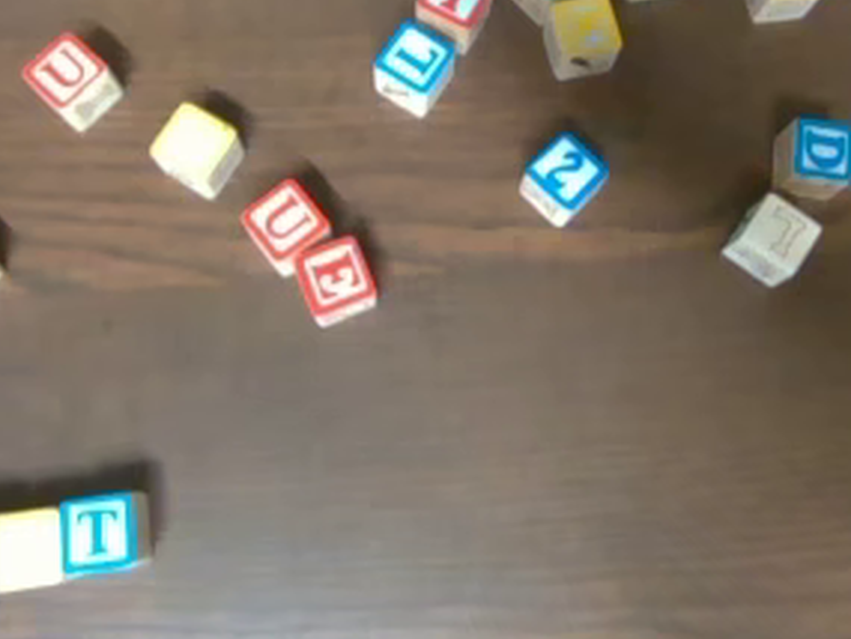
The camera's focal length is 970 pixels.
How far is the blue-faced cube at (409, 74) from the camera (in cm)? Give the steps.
True span ≈ 3.8 cm
Edge pixels: (393, 99), (436, 34)
Span in the image = sqrt((436 - 393)^2 + (99 - 34)^2) = 78 px
Distance from the camera = focal length * true span / span in the image = 970 * 3.8 / 78 = 47.3 cm
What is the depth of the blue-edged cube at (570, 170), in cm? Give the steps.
True span ≈ 3.7 cm
Edge pixels: (538, 207), (590, 149)
Span in the image = sqrt((590 - 538)^2 + (207 - 149)^2) = 78 px
Distance from the camera = focal length * true span / span in the image = 970 * 3.7 / 78 = 46.0 cm
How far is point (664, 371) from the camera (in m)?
0.469
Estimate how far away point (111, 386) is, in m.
0.451
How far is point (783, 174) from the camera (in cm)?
48.0
